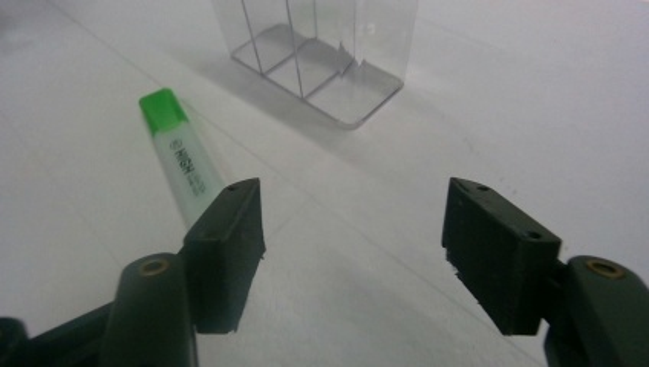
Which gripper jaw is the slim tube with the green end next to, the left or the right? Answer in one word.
Left

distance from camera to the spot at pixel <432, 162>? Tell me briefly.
It's roughly 7.5 inches from the lens.

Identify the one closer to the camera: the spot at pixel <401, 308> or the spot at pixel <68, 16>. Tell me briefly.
Pretty sure it's the spot at pixel <401, 308>.

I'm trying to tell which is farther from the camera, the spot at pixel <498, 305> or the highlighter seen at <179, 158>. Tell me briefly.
The farther one is the highlighter seen at <179, 158>.

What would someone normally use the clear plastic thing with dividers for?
Holding small items

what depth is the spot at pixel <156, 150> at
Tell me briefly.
8.2 inches, roughly.

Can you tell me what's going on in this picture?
Two dark gripper jaws are open above a pale surface with faint lines on it. A slim whitish tube with a green end and a transparent plastic object with compartments are also in view. Nothing is being held between the jaws.

